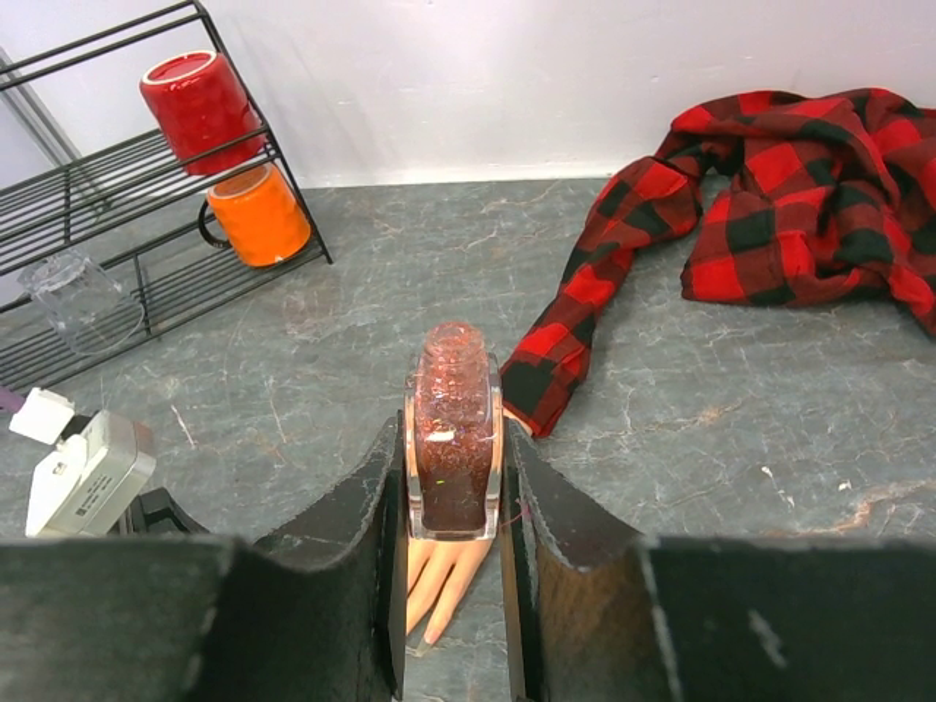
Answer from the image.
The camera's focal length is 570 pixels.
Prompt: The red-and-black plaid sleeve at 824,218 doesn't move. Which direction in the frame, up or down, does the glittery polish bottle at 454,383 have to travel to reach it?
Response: up

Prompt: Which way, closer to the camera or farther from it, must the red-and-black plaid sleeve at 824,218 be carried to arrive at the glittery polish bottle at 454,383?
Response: closer

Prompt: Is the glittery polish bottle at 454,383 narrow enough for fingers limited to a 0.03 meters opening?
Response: yes

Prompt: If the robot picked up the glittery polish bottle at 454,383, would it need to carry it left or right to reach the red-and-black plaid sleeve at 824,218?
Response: right

